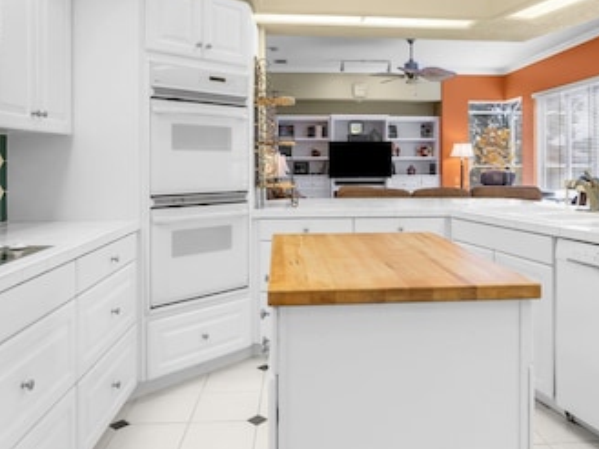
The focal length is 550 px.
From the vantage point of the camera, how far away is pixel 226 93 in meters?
3.26

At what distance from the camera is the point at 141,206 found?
2.99m

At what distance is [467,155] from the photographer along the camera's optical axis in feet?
29.9

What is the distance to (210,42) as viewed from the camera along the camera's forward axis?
3176mm

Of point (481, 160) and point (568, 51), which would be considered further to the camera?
point (481, 160)

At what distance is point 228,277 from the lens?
3.40 metres

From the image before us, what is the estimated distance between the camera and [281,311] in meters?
1.32

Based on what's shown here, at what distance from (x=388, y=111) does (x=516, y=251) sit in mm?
7571

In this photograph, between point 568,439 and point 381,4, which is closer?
point 568,439

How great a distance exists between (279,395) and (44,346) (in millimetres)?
958

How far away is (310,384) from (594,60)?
684 cm

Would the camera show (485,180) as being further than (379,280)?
Yes

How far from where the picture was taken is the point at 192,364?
322 centimetres

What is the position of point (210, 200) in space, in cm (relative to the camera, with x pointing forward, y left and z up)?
(326, 51, 15)

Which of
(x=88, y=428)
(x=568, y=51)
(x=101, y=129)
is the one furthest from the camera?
(x=568, y=51)

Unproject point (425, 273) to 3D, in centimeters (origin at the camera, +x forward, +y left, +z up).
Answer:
(144, -34, -13)

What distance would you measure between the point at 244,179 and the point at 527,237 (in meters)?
1.72

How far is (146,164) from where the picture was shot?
299 centimetres

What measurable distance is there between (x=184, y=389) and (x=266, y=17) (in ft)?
8.59

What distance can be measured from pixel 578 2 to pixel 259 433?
326 cm

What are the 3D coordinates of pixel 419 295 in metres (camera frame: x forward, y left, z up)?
(1.28, -0.29, -0.17)

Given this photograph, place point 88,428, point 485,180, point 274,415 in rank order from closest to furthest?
point 274,415 → point 88,428 → point 485,180

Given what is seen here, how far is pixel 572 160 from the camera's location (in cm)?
750
